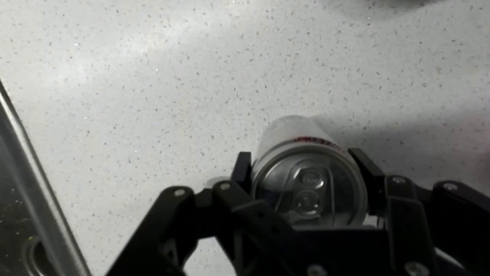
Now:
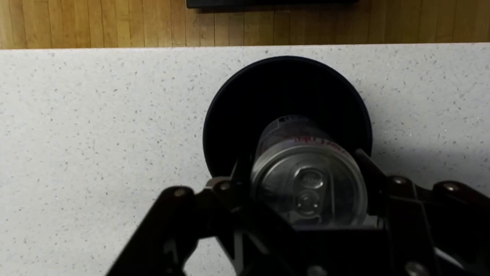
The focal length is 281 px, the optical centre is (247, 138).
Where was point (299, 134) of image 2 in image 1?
moved
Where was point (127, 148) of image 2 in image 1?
[219, 13]
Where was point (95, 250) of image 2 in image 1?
[216, 146]
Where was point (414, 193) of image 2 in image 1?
on the gripper
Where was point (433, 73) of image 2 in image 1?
out of view
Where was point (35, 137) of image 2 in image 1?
[121, 42]
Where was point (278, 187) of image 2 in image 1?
moved
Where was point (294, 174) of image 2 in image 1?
moved
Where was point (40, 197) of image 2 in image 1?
[144, 107]
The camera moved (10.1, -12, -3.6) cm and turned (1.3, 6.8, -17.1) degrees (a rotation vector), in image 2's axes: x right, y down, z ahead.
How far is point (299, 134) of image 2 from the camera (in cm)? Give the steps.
In image 1: it moved, so can't triangulate
Depth by eye ≈ 15.0 cm
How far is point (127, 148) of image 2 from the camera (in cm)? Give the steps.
In image 1: (219, 13)
Lens distortion: small
Corrected for the turn = (219, 13) rotated by (-1.3, -6.8, 17.1) degrees = (223, 12)
Parallax in y = 12 - 148 = -136 px
Pixels from centre = 12 - 138 = -126 px
Depth = (focal length · move down - pixels from centre · move ahead) / parallax = (281 · (-12) - (-126) · (-3.6)) / (-136) = (-3372 - 453.6) / (-136) = -3825.6 / (-136) = 28.1 cm
